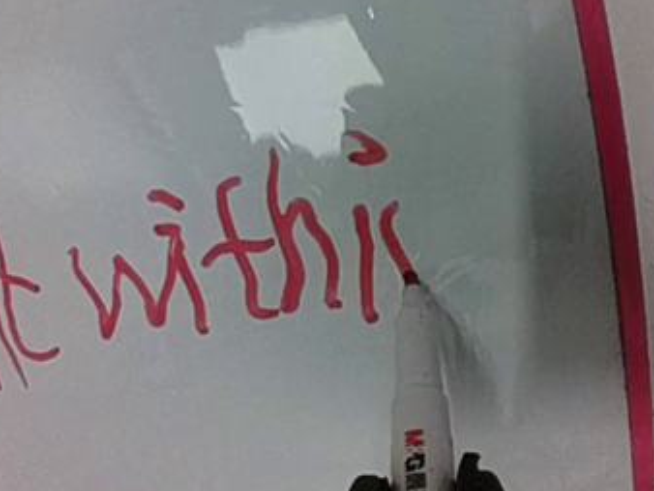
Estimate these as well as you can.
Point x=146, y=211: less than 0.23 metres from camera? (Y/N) Y
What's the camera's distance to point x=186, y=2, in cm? around 12.8 centimetres
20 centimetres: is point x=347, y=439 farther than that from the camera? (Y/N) N
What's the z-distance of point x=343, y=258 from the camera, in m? around 0.145 metres
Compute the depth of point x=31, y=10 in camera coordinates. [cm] around 13.6 centimetres
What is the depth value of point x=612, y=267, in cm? around 13.5 centimetres
